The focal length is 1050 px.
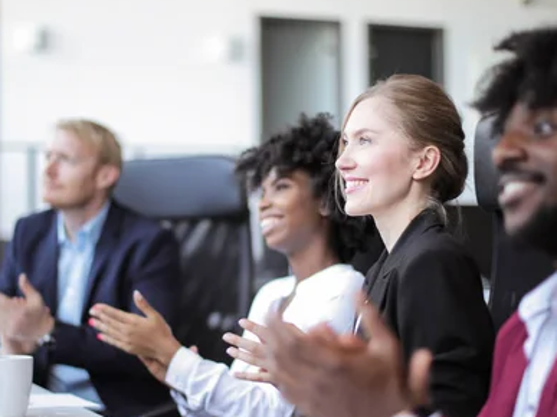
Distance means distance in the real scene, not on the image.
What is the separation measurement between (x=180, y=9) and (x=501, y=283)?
5.78m

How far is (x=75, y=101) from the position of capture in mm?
7393

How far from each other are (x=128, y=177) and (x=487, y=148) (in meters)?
1.57

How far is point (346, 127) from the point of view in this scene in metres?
1.95

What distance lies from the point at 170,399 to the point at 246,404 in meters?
0.84

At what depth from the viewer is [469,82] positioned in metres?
8.40

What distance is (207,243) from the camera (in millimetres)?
3254

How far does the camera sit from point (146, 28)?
7.59m

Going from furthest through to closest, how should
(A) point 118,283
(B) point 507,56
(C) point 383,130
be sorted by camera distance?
1. (A) point 118,283
2. (C) point 383,130
3. (B) point 507,56

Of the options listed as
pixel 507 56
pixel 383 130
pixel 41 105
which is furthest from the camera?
pixel 41 105

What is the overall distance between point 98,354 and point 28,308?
286mm

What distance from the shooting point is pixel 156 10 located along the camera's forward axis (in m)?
7.62

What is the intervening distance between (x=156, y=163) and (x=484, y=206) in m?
1.41

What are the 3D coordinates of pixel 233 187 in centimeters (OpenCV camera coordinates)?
(-14, -6, 317)

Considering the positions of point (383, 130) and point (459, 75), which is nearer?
point (383, 130)

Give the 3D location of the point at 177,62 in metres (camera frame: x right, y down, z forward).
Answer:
(-0.73, -1.06, 7.64)

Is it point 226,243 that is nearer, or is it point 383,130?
point 383,130

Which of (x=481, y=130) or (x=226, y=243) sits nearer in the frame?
(x=481, y=130)

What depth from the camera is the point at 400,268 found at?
1.60m

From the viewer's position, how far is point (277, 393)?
6.68 feet

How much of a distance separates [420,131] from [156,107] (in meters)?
5.88

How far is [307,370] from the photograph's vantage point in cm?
95

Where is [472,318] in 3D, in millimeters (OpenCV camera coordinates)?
(275, 156, 1493)
